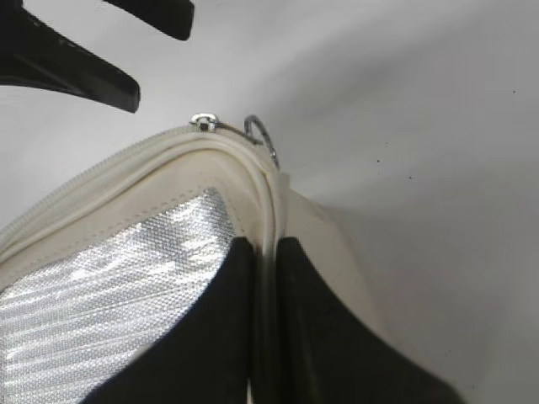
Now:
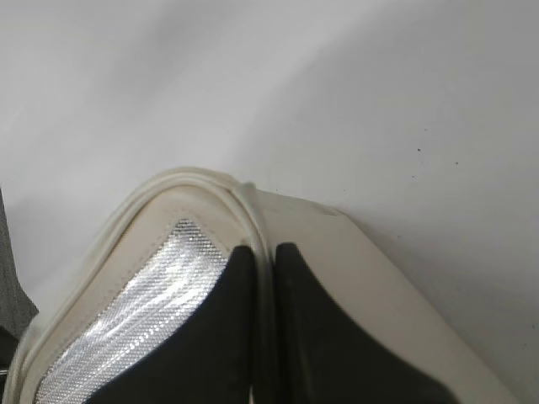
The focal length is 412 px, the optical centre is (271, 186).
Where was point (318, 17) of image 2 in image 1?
[317, 23]
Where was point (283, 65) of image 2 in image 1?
[275, 63]
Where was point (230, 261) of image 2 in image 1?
on the gripper
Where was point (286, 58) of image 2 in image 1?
[279, 57]
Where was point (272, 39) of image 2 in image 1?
[268, 36]
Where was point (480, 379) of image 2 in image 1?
hidden
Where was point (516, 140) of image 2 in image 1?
[482, 173]
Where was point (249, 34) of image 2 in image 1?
[247, 26]
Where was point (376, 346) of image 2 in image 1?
on the gripper
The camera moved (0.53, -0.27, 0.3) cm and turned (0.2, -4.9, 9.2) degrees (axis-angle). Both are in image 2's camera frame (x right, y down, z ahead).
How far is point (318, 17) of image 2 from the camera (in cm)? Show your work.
Match in image 1: (317, 23)
Lens distortion: small
Without the rotation = (317, 23) rotated by (-0.2, 4.9, -9.2) degrees = (326, 15)
Shift in x = 326 - 318 = 8 px, too small to triangulate
Depth ~ 26.8 cm
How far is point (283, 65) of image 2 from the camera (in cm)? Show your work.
Match in image 1: (275, 63)
Lens distortion: small
Without the rotation = (275, 63) rotated by (-0.2, 4.9, -9.2) degrees = (290, 62)
Shift in x = 290 - 283 = 7 px, too small to triangulate
Depth ~ 27.5 cm
